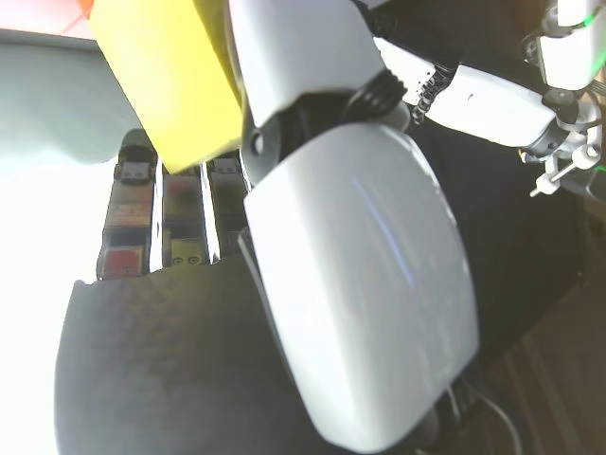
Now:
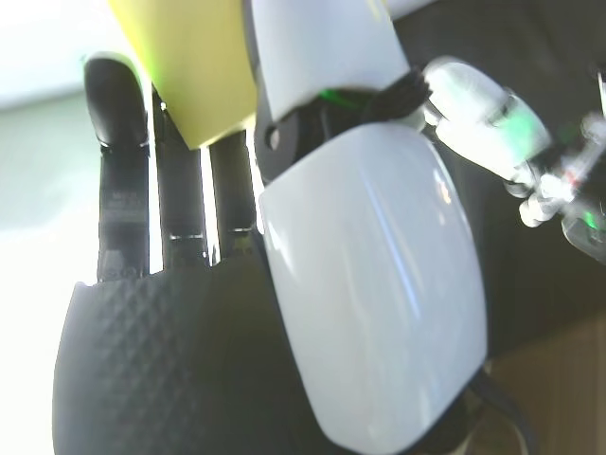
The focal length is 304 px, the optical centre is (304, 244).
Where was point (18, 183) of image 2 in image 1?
out of view
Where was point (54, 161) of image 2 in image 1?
out of view
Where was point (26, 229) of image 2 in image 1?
out of view
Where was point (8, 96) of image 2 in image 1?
out of view
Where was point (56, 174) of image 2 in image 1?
out of view
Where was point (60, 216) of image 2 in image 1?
out of view
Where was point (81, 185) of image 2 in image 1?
out of view
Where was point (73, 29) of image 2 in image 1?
out of view
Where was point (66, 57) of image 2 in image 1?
out of view
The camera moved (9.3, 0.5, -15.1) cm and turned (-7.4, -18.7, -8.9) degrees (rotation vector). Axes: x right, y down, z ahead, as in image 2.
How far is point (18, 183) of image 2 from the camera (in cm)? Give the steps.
Match in image 1: out of view, so can't triangulate
Depth by eye: about 32.9 cm
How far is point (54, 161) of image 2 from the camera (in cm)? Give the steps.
Match in image 1: out of view, so can't triangulate
Depth by eye: about 35.4 cm
